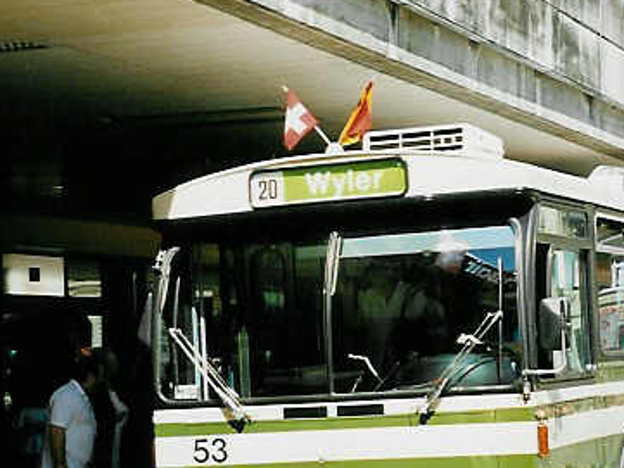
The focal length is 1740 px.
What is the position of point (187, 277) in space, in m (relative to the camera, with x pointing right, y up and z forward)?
(-0.81, -0.28, 11.44)

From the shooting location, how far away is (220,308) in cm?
1134

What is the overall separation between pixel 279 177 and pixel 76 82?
13.5ft

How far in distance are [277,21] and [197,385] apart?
297 cm

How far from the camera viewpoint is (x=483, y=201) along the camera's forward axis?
1074cm

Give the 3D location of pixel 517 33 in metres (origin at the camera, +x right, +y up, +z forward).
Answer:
(2.08, 2.03, 17.62)

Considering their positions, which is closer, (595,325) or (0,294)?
(595,325)

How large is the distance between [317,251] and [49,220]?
10810mm

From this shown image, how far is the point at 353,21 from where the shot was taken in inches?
549

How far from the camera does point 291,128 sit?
1310cm

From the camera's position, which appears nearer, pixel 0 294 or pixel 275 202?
pixel 275 202

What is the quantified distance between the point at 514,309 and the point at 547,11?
28.2ft

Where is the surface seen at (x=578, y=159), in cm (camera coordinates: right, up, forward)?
(349, 98, 2270)

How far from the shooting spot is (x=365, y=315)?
35.7 ft

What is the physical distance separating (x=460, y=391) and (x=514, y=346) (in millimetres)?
428

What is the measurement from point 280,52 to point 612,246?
3311mm

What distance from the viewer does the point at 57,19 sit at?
12248mm

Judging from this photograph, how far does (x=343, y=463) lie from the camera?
10766mm

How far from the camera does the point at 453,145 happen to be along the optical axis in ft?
36.0

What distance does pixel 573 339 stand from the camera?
1121 cm
